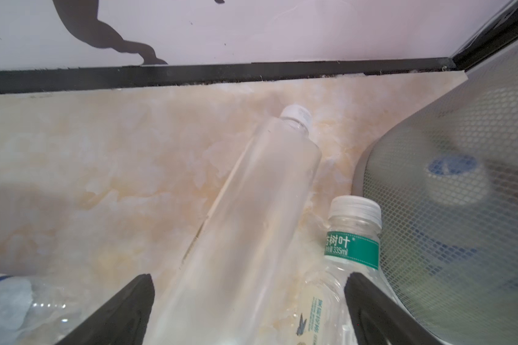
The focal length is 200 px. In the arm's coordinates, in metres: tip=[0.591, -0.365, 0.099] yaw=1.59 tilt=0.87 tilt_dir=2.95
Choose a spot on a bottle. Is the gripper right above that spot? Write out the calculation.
Bottle: at (205, 325)
Where the gripper would land: (223, 275)
Gap right in the picture ≈ -0.013 m
Gap up in the picture ≈ -0.032 m
Picture right, in the arm's axes = (cos(yaw), sin(yaw)) = (cos(1.59), sin(1.59)) = (-0.019, 1.000)
Picture up, in the arm's axes = (-sin(yaw), cos(yaw)) = (-1.000, -0.019)
Move = gap right × picture right + gap up × picture up = -0.013 × (-0.019, 1.000) + (-0.032) × (-1.000, -0.019) = (0.032, -0.012) m
Target = tip + move = (0.591, -0.365) + (0.032, -0.012) = (0.623, -0.377) m
Distance to move = √(0.032² + (-0.012)²) = 0.034 m
Lined up (within 0.02 m)? 0.034 ≥ 0.02, so no
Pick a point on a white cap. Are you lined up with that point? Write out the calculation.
White cap: at (351, 206)
Where the gripper would land: (223, 275)
Gap right in the picture ≈ 0.096 m
Gap up in the picture ≈ 0.048 m
Picture right, in the arm's axes = (cos(yaw), sin(yaw)) = (cos(1.59), sin(1.59)) = (-0.019, 1.000)
Picture up, in the arm's axes = (-sin(yaw), cos(yaw)) = (-1.000, -0.019)
Move = gap right × picture right + gap up × picture up = 0.096 × (-0.019, 1.000) + 0.048 × (-1.000, -0.019) = (-0.050, 0.095) m
Target = tip + move = (0.591, -0.365) + (-0.050, 0.095) = (0.541, -0.270) m
Distance to move = √((-0.050)² + 0.095²) = 0.107 m
Lined up (within 0.02 m)? 0.107 ≥ 0.02, so no
